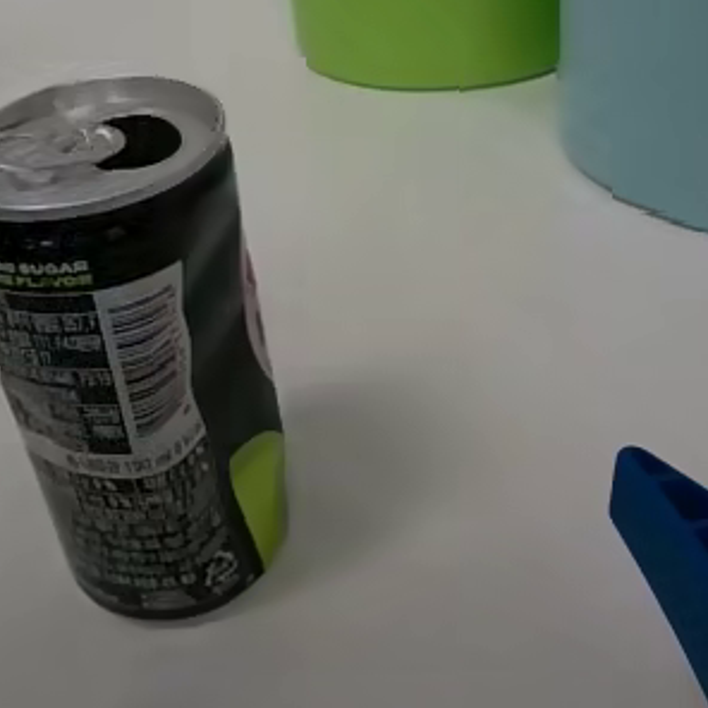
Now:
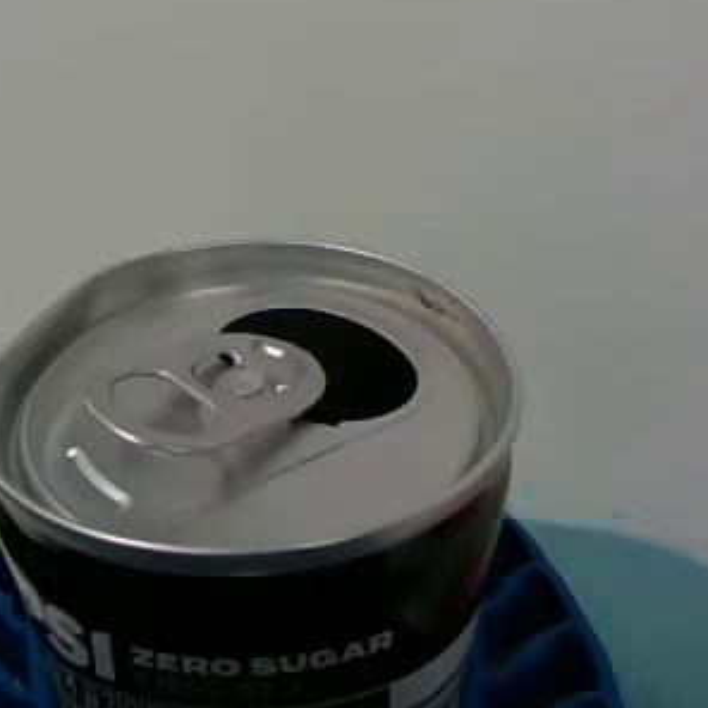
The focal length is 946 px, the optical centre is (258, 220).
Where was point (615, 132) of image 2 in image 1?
out of view
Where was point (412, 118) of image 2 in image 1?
out of view
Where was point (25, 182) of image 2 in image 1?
out of view
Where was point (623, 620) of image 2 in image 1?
out of view
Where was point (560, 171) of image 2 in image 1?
out of view
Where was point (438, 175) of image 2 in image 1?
out of view
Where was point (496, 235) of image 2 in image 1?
out of view
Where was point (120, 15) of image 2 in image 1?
out of view
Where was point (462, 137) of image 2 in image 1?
out of view
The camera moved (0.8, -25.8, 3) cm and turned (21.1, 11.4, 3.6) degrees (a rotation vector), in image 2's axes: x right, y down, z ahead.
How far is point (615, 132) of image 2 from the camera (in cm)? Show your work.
Same point in image 1: out of view, so can't triangulate
Estimated depth ≈ 32.2 cm
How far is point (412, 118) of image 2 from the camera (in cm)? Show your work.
Same point in image 1: out of view, so can't triangulate
Estimated depth ≈ 38.2 cm
